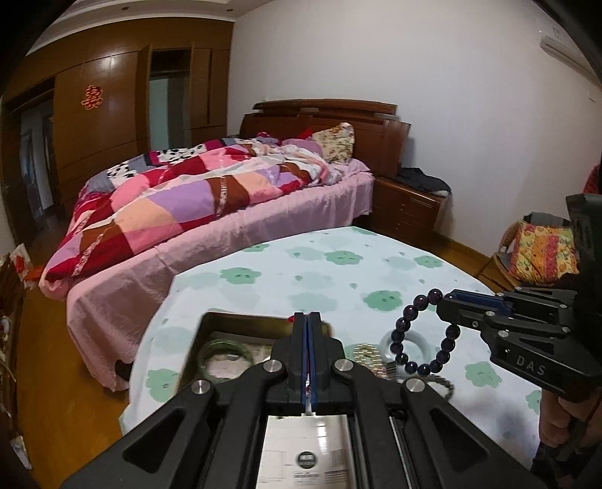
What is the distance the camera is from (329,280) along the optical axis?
377 millimetres

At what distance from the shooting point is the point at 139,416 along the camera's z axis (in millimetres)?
153

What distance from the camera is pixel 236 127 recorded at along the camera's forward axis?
2.921 meters

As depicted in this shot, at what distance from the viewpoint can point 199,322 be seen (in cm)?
22.8

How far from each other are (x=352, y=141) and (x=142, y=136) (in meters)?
2.467

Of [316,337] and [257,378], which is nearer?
[257,378]

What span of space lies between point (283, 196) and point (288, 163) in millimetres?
344

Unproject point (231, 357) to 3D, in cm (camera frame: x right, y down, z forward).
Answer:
(-8.3, 11.4, 24.3)

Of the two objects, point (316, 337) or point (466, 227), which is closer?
point (316, 337)

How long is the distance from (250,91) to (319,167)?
2208 millimetres

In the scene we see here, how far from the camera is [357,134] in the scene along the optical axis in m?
1.640

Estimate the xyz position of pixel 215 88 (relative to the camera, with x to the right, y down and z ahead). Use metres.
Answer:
(-1.283, -2.494, 2.513)

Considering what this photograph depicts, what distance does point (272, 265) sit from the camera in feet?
1.305

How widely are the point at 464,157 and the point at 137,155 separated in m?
3.524

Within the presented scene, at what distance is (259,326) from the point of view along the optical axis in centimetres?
25.6

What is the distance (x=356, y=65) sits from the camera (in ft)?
4.969

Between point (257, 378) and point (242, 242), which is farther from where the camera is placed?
point (242, 242)

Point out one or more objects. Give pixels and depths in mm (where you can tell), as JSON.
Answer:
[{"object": "dark bead bracelet", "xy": [424, 331]}, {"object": "table", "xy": [339, 271], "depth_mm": 396}, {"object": "red cord", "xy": [289, 319]}, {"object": "tin", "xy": [211, 320], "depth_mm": 249}, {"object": "green bangle", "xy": [221, 358]}]
